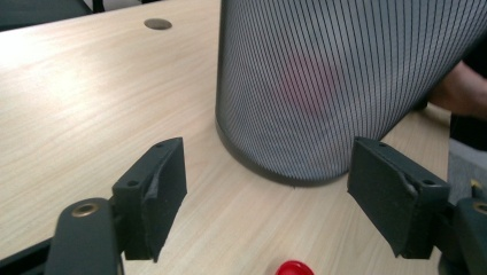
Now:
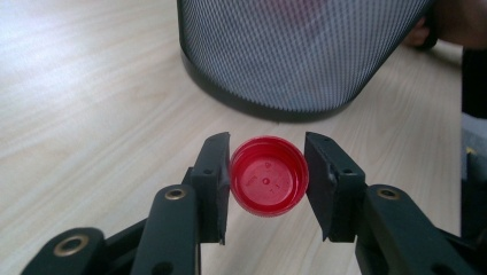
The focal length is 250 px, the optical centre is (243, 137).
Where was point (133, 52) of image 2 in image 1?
[178, 123]
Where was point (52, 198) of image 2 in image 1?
hidden
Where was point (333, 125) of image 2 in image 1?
[337, 190]
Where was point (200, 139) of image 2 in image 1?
[234, 203]
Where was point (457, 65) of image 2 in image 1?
[446, 125]
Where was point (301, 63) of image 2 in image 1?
[314, 150]
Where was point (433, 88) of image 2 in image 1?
[424, 149]
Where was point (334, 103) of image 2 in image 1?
[338, 172]
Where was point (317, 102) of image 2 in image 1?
[326, 173]
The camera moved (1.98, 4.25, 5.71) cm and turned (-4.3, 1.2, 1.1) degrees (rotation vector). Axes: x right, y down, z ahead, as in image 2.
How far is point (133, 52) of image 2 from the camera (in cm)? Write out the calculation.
Same point in image 1: (178, 123)
Lens distortion: small
Without the rotation = (178, 123) rotated by (4.3, -1.2, -1.1) degrees = (171, 105)
Parallax in y = 105 - 52 = 53 px
Pixels from centre = 105 - 137 = -32 px
Depth = (focal length * move down - pixels from centre * move ahead) / parallax = (250 * 4.25 - (-32) * 5.71) / 53 = (1062.5 - (-182.72)) / 53 = 1245.22 / 53 = 23.5 cm
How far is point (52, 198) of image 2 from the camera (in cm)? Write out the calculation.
Same point in image 1: hidden, so can't triangulate
Estimated depth ≈ 13.7 cm
